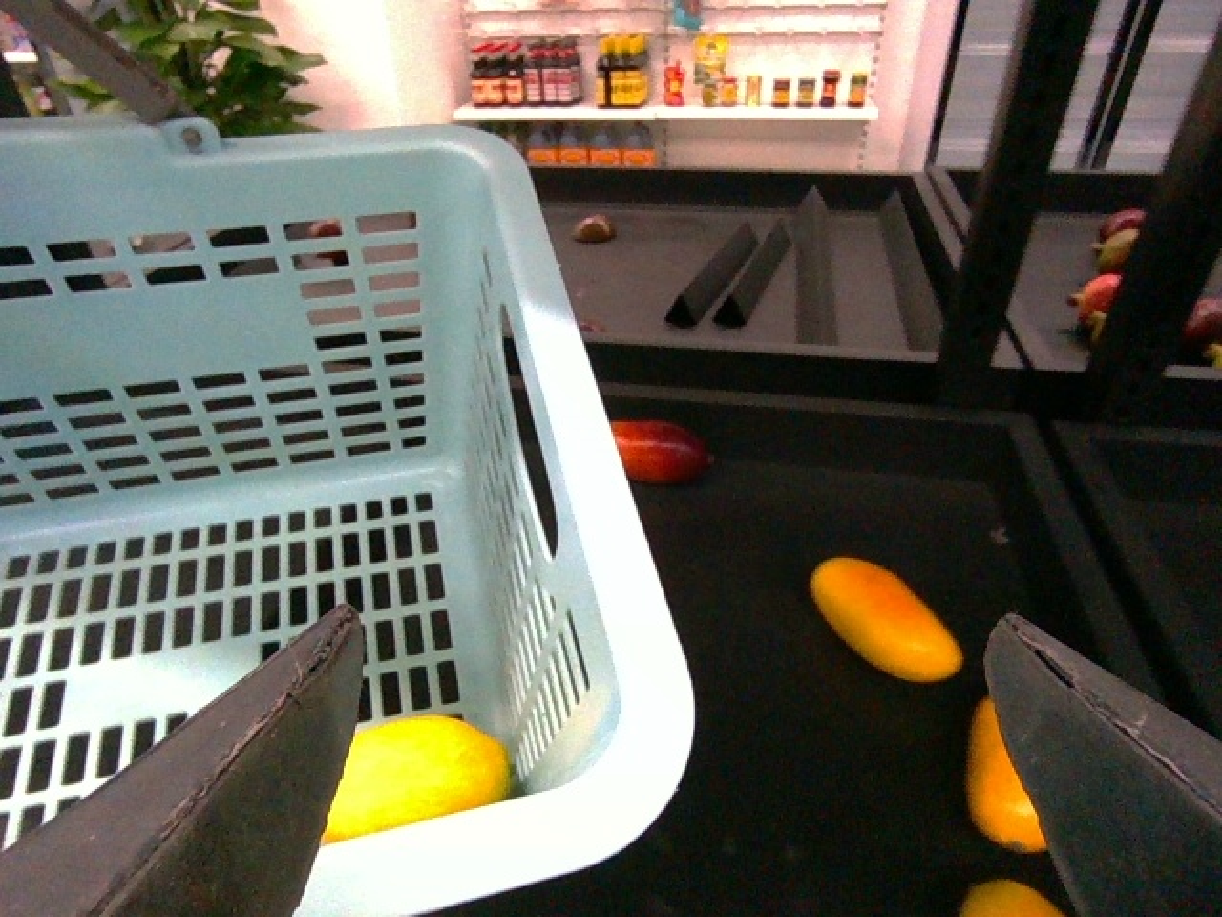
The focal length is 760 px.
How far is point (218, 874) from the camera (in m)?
0.070
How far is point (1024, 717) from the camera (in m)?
0.092
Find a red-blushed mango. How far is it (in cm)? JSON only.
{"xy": [663, 453], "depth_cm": 63.5}
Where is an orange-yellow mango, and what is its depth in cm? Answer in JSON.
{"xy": [883, 616], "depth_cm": 56.2}
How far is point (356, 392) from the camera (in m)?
0.394
